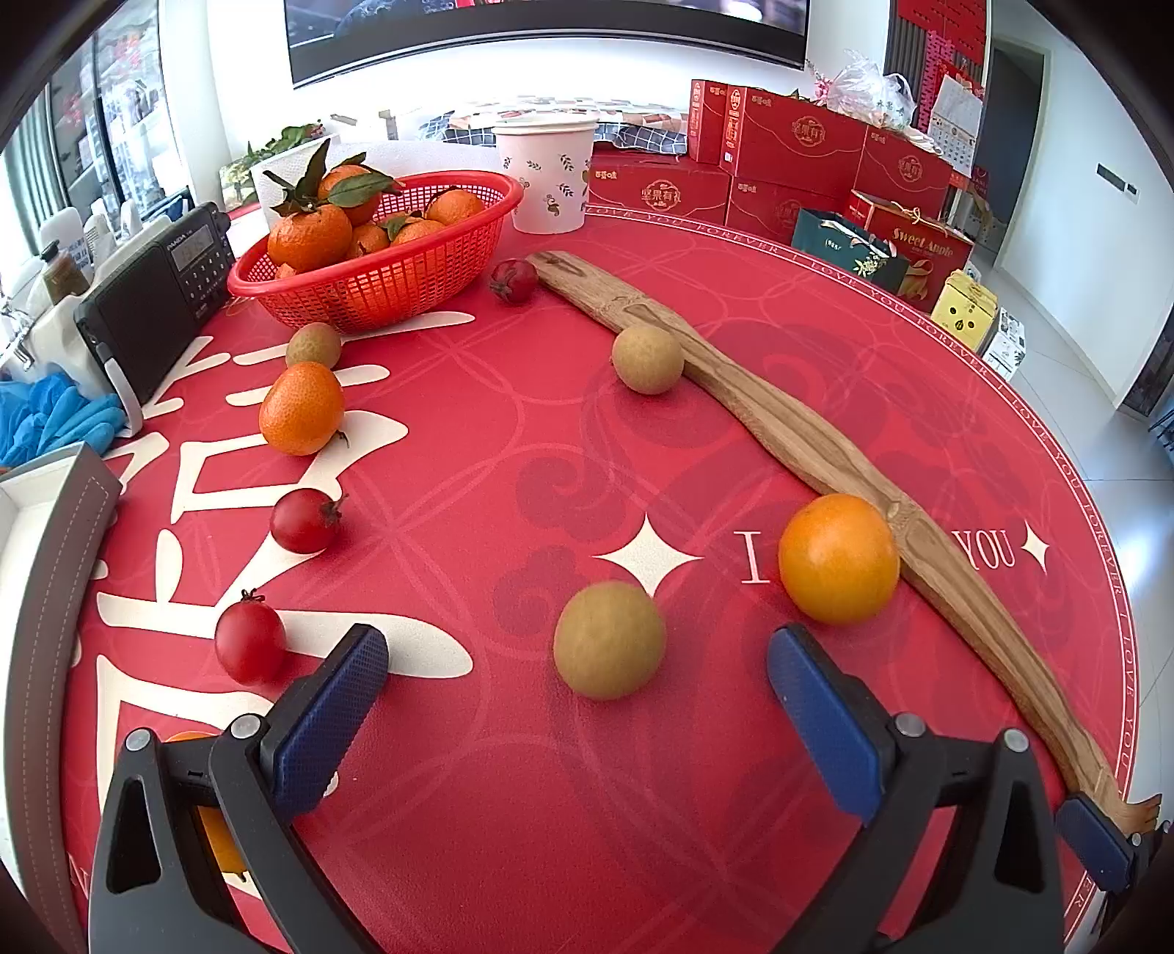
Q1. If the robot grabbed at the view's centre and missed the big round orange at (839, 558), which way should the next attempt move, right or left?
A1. Right

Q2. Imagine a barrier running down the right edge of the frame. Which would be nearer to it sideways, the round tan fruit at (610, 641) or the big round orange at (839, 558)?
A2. The big round orange

